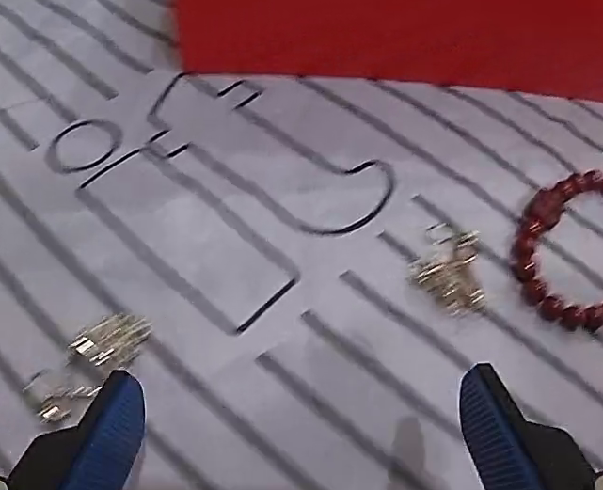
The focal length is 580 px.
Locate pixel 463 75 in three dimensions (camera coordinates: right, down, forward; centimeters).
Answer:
(6.5, -6.7, 21.7)

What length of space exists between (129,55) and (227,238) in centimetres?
10.1

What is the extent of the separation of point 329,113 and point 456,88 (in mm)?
55

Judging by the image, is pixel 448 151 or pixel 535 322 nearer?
pixel 535 322

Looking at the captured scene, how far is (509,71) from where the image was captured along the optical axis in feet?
0.70

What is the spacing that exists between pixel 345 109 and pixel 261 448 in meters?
0.13

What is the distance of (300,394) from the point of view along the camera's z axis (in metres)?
0.16

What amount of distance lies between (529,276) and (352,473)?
0.08 meters

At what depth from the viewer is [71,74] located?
218 mm

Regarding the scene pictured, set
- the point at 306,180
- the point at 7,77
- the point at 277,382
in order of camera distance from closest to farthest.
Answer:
the point at 277,382 < the point at 306,180 < the point at 7,77

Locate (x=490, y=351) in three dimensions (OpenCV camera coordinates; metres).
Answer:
(0.056, 0.032, 0.165)

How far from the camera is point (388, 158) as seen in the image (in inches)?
7.89

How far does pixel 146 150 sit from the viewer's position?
19.8 centimetres

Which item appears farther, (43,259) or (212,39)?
(212,39)

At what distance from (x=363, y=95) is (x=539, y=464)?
167 mm

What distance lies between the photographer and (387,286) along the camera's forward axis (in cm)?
17.5

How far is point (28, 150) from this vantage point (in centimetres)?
19.5

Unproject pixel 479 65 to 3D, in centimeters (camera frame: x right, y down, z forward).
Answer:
(7.0, -7.0, 21.2)

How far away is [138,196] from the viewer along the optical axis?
7.37 inches

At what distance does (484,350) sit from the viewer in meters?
0.17

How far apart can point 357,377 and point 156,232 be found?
7.7 cm

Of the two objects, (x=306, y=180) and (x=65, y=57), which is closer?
(x=306, y=180)

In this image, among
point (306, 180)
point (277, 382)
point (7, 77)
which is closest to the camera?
point (277, 382)
